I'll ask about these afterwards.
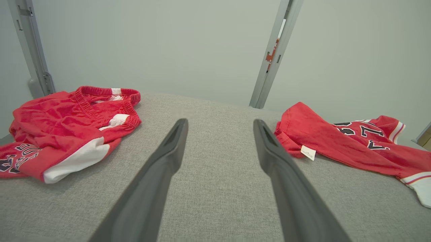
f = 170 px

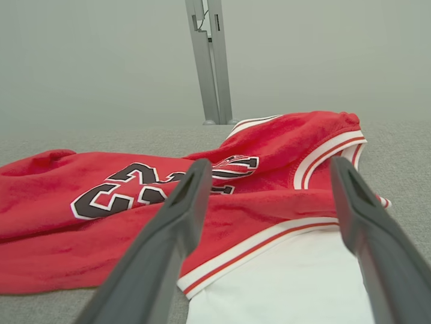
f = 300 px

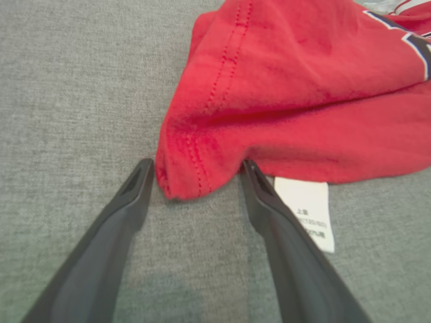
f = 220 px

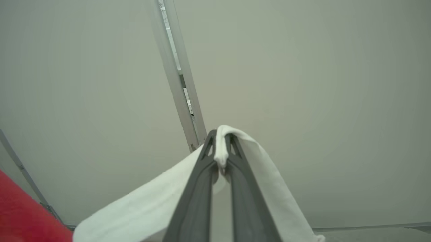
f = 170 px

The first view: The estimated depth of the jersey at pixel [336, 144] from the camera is 31.7 centimeters.
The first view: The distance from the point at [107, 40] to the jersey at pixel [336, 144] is 86.5 centimeters.
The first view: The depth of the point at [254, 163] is 27.6 centimeters.
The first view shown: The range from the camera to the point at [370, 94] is 77.7 centimeters.
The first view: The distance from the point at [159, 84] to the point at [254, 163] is 63.2 centimeters.
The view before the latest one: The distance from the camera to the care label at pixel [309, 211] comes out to 10.7 centimeters.
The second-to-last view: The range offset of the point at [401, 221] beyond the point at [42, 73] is 3.1 centimeters.
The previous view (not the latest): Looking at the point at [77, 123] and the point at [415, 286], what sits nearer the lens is the point at [77, 123].
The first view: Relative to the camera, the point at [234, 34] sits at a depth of 66.2 centimeters.
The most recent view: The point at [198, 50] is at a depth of 51.0 centimeters.
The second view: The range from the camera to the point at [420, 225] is 25.6 centimeters.
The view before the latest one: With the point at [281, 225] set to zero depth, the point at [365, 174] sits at 5.2 centimeters.
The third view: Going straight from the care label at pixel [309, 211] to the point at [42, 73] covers 14.4 centimeters.
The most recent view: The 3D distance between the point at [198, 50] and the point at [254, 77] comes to 19.2 centimeters.
